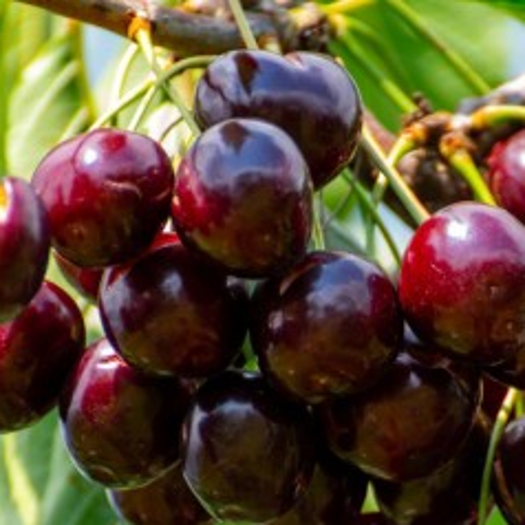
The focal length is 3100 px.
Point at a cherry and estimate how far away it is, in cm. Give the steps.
Position in the image: (287, 102)
Endpoints: (206, 69), (358, 133)
Apparent span = √((358 - 206)² + (133 - 69)²) = 165 px
Physical span ≈ 2.4 cm
Distance = focal length · physical span / apparent span = 3100 · 2.4 / 165 = 45.1 cm
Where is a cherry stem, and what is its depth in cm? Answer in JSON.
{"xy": [490, 466], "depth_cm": 48.1}
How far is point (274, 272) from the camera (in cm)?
44.9
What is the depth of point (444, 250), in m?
0.452
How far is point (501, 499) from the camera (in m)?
0.485
